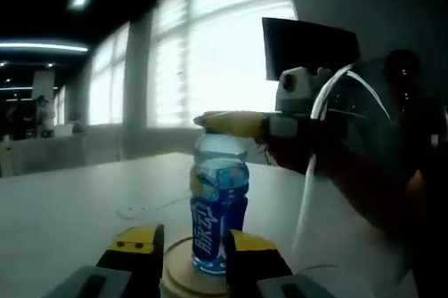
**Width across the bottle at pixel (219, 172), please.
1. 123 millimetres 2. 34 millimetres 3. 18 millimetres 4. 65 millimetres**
4

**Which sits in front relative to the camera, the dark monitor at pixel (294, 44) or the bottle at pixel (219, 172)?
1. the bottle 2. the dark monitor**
1

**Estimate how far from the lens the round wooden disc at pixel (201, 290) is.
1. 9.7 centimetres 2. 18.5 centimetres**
2

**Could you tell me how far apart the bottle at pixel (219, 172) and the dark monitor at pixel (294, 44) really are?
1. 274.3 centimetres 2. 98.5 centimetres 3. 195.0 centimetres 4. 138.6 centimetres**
2

